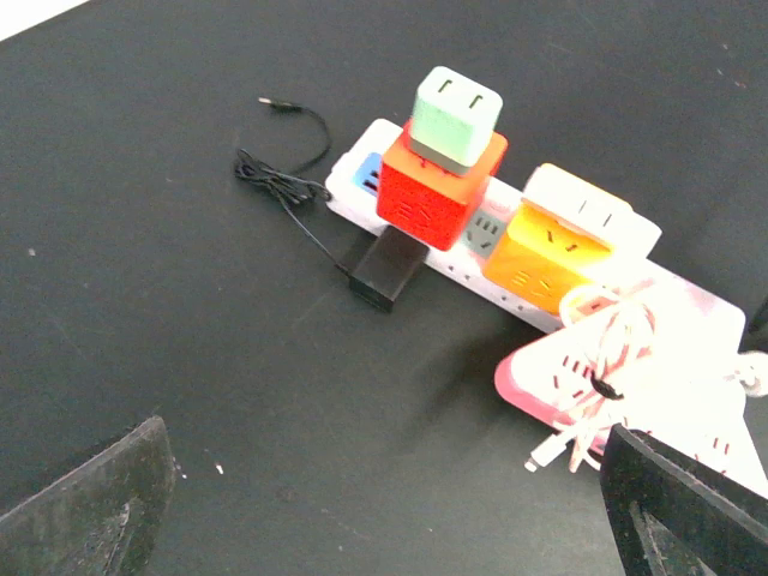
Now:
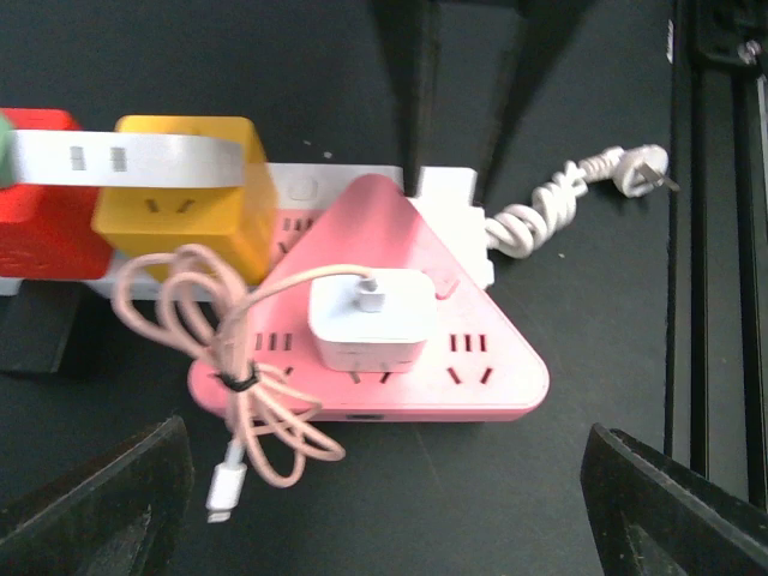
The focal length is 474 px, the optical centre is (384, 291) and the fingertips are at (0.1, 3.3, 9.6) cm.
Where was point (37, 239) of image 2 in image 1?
[445, 212]
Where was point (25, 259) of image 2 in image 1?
[419, 218]
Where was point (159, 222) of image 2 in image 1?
[552, 251]
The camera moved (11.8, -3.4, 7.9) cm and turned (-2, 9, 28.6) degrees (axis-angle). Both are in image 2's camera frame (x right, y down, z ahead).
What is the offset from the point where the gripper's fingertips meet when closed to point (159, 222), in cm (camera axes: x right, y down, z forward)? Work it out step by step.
Same point in image 1: (552, 251)
Lens distortion: small
Corrected for the turn = (552, 251) rotated by (2, -9, -28.6) degrees = (434, 181)
Shift in x = 434 − 159 = 275 px
Pixels from centre = 434 − 384 = 50 px
Depth = (focal length × move right − pixels from centre × move ahead) / shift = (474 × 11.8 − 50 × 7.9) / 275 = (5593.2 − 395) / 275 = 5198.2 / 275 = 18.9 cm
Right of the camera = (x − centre x) × depth / focal length = (159 − 384) × 18.9 / 474 = -9.0 cm
Down from the camera = (y − centre y) × depth / focal length = (222 − 291) × 18.9 / 474 = -2.8 cm
From the fingertips = (right, down, depth) − fingertips = (-9.0, -2.8, 18.9) − (0.1, 3.3, 9.6) = (-9.1, -6.1, 9.3) cm
Between the fingers? no
